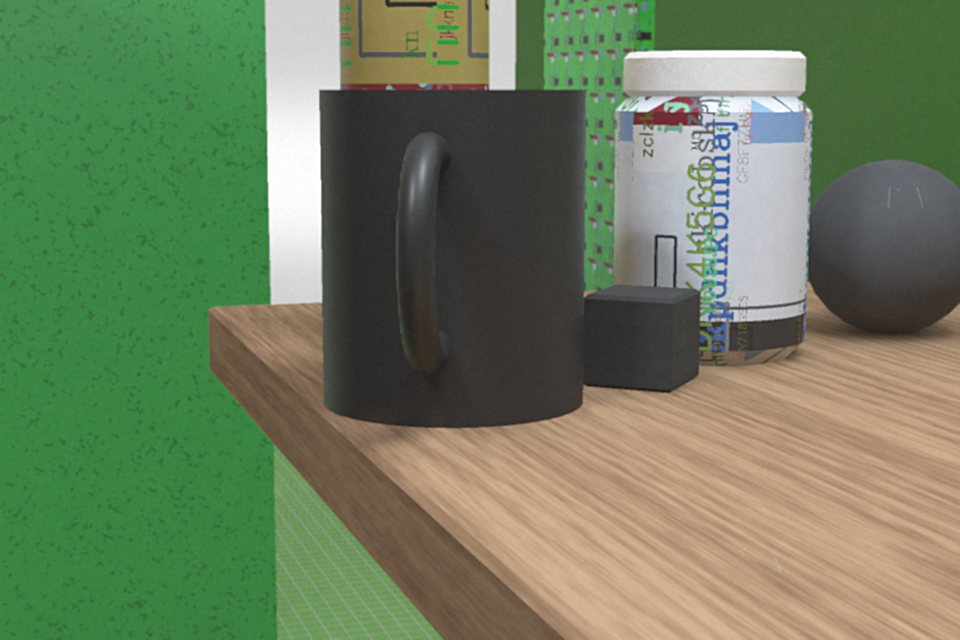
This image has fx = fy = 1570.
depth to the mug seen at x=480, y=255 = 17.0 in
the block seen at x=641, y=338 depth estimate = 19.2 in
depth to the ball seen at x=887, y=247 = 22.5 in
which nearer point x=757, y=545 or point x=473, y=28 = Point x=757, y=545
